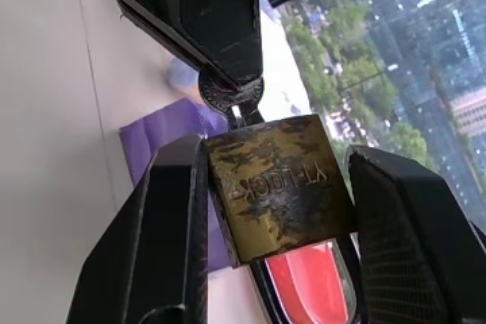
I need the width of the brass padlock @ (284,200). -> 2.4 centimetres
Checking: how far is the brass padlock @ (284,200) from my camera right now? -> 9.6 centimetres
